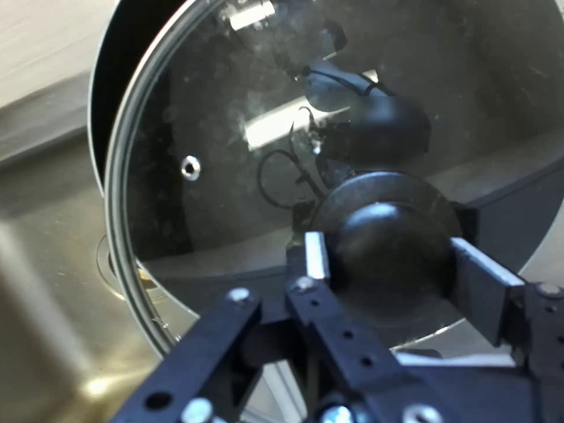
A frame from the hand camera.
<question>Given point (7, 33) and point (141, 138), return the one closer to the camera.
A) point (141, 138) B) point (7, 33)</question>
<answer>A)</answer>
<question>Camera-to-point (314, 170) range?
A) 0.111 m B) 0.035 m C) 0.199 m D) 0.062 m</question>
<answer>C)</answer>
<question>Tell me how far into the scene the pot @ (106, 88) sits, measured from the camera.
A) 0.072 m B) 0.042 m C) 0.122 m D) 0.208 m</question>
<answer>D)</answer>
<question>Need to know how much deeper point (111, 70) is than point (330, 364).
A) 0.056 m B) 0.233 m C) 0.114 m</question>
<answer>C)</answer>
<question>Tell me the distance from the viewpoint to the lid @ (232, 200).
A) 0.109 m B) 0.057 m C) 0.208 m D) 0.030 m</question>
<answer>C)</answer>
<question>Tell me the distance between the pot @ (106, 88) and the lid @ (232, 200).
A) 0.079 m B) 0.036 m C) 0.053 m</question>
<answer>A)</answer>
<question>Depth to point (563, 251), please.
A) 0.178 m B) 0.328 m C) 0.096 m</question>
<answer>B)</answer>
<question>From where this photo was taken, how far away is point (426, 224)?
A) 0.442 m B) 0.144 m C) 0.252 m D) 0.774 m</question>
<answer>B)</answer>
